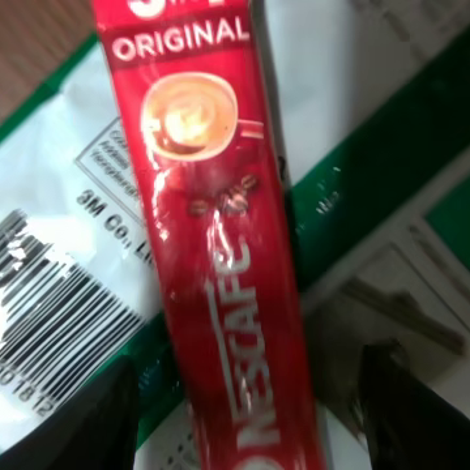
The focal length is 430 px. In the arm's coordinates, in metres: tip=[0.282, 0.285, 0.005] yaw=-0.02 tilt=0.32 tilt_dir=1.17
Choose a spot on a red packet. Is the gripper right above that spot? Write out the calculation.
Red packet: pixel (178, 41)
Going straight down, the gripper lands at: (238, 388)
Gap right in the picture ≈ -0.012 m
Gap up in the picture ≈ 0.072 m
Picture right, in the arm's axes = (cos(yaw), sin(yaw)) = (cos(-0.02), sin(-0.02)) = (1.000, -0.020)
Picture up, in the arm's axes = (-sin(yaw), cos(yaw)) = (0.020, 1.000)
Move = gap right × picture right + gap up × picture up = -0.012 × (1.000, -0.020) + 0.072 × (0.020, 1.000) = (-0.011, 0.072) m
Goal = tip + move = (0.282, 0.285) + (-0.011, 0.072) = (0.271, 0.357) m
Length of the move = √((-0.011)² + 0.072²) = 0.073 m
Lined up (within 0.02 m)? 0.073 ≥ 0.02, so no
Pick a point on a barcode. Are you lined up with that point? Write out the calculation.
Barcode: pixel (21, 304)
Going straight down, the gripper lands at: (238, 388)
Gap right in the picture ≈ -0.045 m
Gap up in the picture ≈ 0.020 m
Picture right, in the arm's axes = (cos(yaw), sin(yaw)) = (cos(-0.02), sin(-0.02)) = (1.000, -0.020)
Picture up, in the arm's axes = (-sin(yaw), cos(yaw)) = (0.020, 1.000)
Move = gap right × picture right + gap up × picture up = -0.045 × (1.000, -0.020) + 0.020 × (0.020, 1.000) = (-0.045, 0.021) m
Goal = tip + move = (0.282, 0.285) + (-0.045, 0.021) = (0.237, 0.306) m
Length of the move = √((-0.045)² + 0.021²) = 0.050 m
Lined up (within 0.02 m)? 0.050 ≥ 0.02, so no
